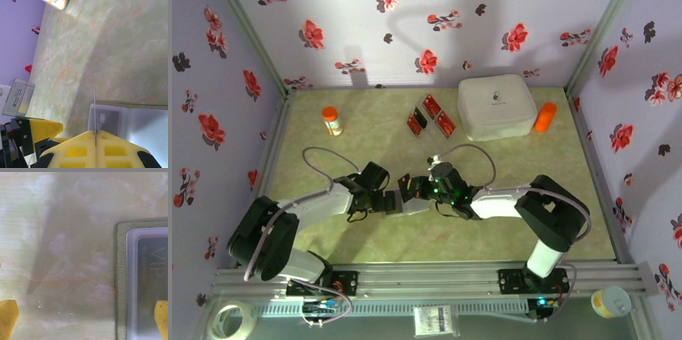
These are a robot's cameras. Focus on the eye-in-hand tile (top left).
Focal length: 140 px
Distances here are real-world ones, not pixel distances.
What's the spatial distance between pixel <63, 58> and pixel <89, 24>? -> 10.3 cm
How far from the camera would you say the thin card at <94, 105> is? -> 19.4 cm
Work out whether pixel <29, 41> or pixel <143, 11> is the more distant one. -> pixel <29, 41>
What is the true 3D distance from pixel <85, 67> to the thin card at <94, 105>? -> 8.2 cm
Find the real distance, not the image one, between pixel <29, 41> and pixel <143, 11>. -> 53.8 cm
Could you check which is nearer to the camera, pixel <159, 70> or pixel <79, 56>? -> pixel <159, 70>
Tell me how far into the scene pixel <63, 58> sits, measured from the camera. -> 32.6 cm
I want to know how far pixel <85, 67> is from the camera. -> 24.7 cm
